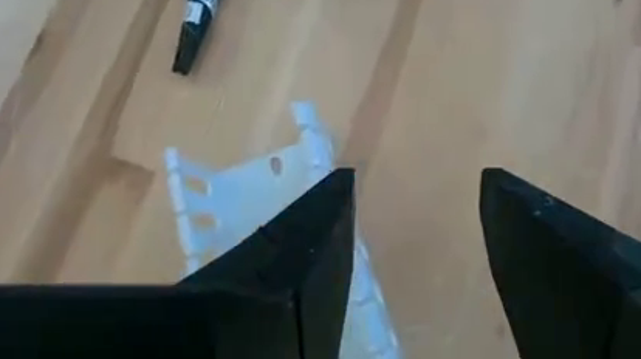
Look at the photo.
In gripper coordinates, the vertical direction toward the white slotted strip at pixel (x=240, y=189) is down.
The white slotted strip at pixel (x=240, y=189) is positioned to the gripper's left.
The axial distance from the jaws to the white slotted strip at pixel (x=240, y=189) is 0.084 meters.
